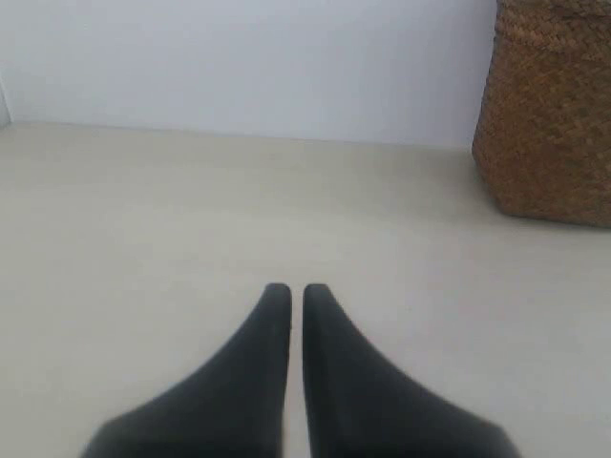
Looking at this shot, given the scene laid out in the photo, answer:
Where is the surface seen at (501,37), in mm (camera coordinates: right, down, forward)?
(200, -172, 479)

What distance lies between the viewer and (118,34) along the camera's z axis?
2.103 ft

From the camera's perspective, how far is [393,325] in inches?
14.77

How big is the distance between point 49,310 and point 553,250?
46.3cm

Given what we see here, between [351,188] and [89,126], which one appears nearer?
[351,188]

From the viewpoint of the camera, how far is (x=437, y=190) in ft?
1.881

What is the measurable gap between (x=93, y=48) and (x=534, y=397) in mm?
657

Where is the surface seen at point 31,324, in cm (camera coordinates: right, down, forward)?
(-20.9, 9.0, 36.4)

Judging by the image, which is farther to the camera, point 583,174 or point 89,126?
point 89,126

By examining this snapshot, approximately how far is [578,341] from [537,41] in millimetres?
262

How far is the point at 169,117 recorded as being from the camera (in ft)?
2.292

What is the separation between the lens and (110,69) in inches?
26.27

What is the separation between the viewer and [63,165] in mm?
594

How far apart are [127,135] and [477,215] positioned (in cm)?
48.7

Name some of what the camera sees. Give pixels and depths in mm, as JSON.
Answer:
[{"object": "wicker basket", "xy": [549, 114], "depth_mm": 448}]

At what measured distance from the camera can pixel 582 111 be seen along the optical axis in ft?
1.403

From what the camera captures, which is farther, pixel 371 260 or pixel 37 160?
pixel 37 160

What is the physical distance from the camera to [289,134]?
0.696 m
